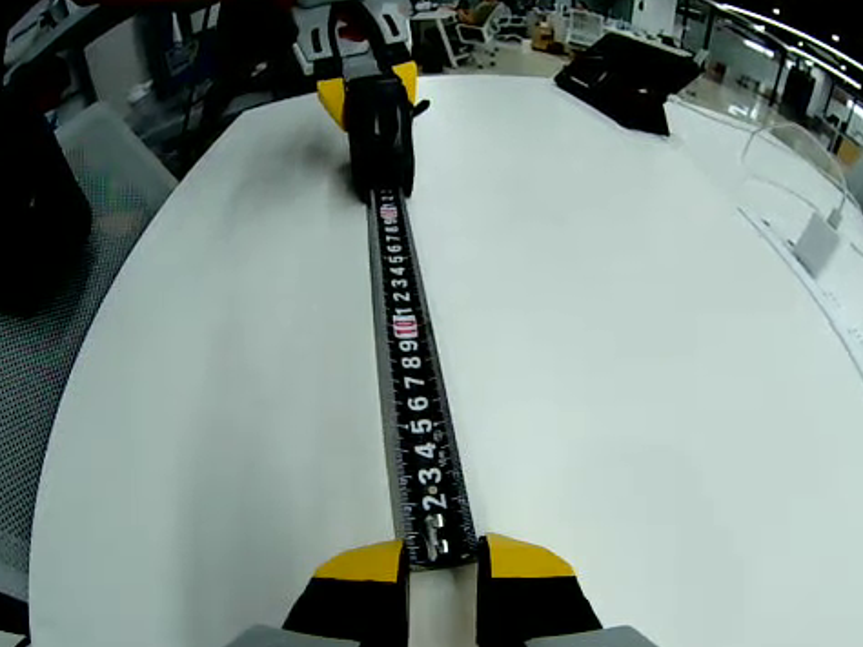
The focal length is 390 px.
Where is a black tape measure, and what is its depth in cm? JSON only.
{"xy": [437, 533], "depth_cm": 11.5}
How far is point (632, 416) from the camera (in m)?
0.158
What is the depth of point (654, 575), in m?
0.116
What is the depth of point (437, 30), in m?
2.816
